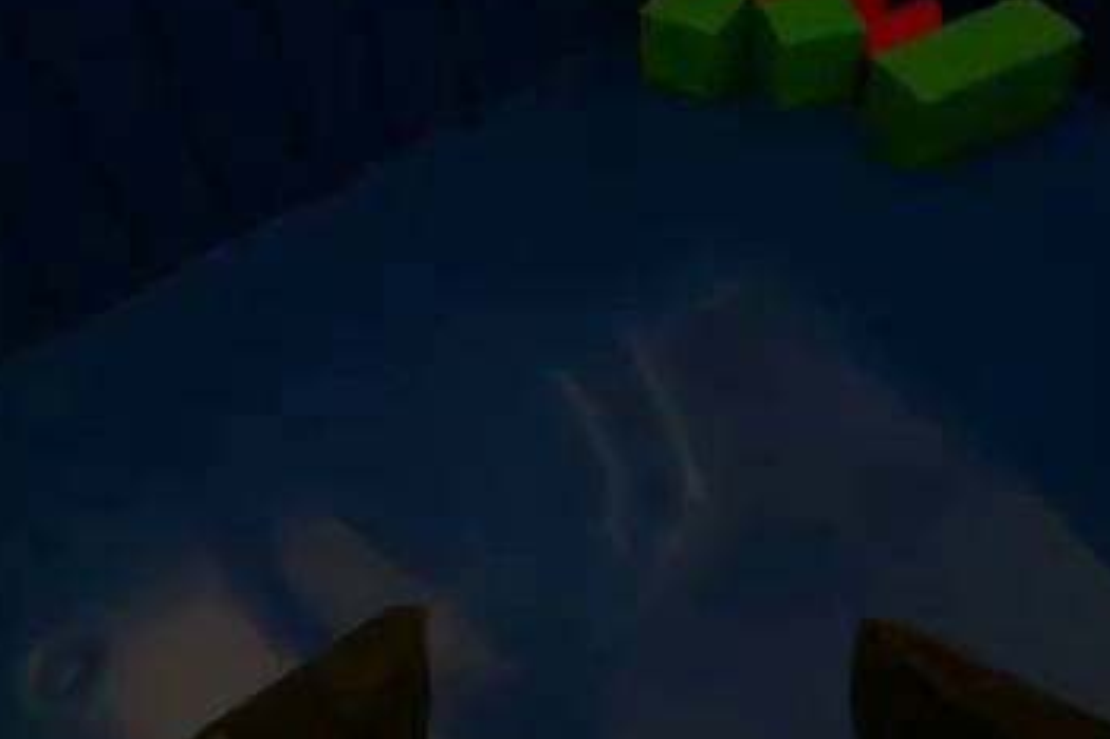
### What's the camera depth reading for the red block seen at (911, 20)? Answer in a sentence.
The scene depth at the red block seen at (911, 20) is 35.8 centimeters.

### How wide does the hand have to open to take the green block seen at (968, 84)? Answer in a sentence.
From the image, the width of the green block seen at (968, 84) is estimated at 4.1 centimeters.

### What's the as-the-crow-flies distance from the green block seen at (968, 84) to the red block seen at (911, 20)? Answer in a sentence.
Between the green block seen at (968, 84) and the red block seen at (911, 20), the distance is 4.9 centimeters.

